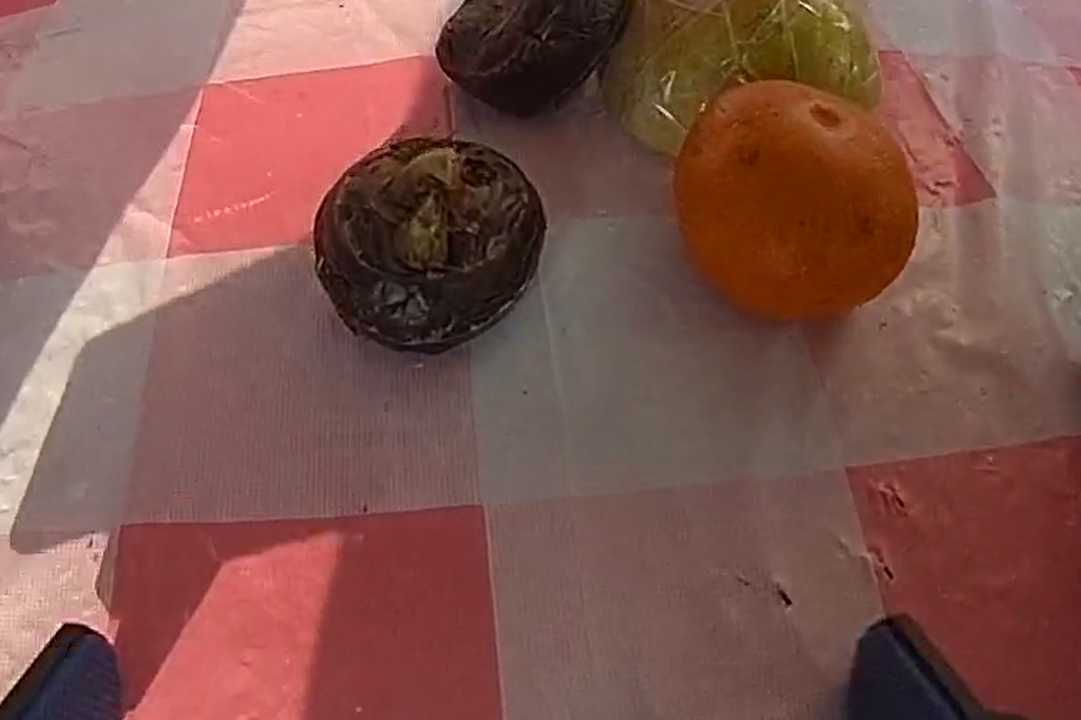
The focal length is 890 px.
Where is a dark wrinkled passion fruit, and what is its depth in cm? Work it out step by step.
Position in the image: (432, 233)
Endpoints: (330, 297), (529, 183)
Apparent span = sqrt((529 - 330)**2 + (297 - 183)**2) = 229 px
Real span ~ 3.7 cm
Distance from the camera = focal length * real span / apparent span = 890 * 3.7 / 229 = 14.4 cm
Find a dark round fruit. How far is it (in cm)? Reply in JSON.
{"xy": [535, 26], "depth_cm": 15.8}
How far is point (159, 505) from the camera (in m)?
0.131
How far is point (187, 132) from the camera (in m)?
0.181
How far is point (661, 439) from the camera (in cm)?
13.5
